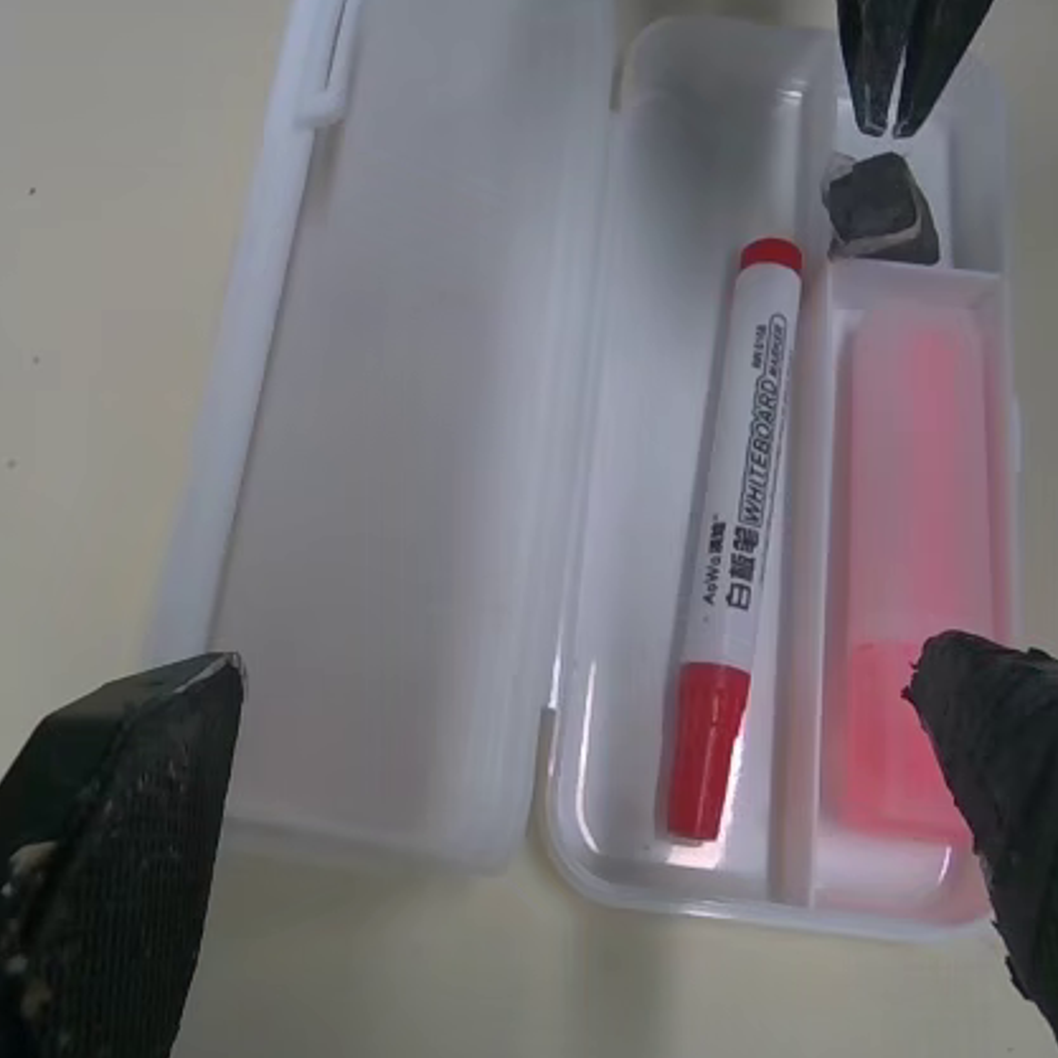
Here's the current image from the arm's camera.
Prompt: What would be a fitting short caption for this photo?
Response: Open pencil case with stationery inside

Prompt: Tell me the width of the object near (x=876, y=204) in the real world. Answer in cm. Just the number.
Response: 2.0

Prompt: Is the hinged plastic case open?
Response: Yes, it's open.

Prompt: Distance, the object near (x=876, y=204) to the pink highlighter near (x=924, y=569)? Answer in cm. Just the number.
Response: 8.4

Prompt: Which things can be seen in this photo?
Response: A white plastic case, a red and white whiteboard marker, a pink object with a rounded end, a small dark grey block and black gripper fingers are in view.

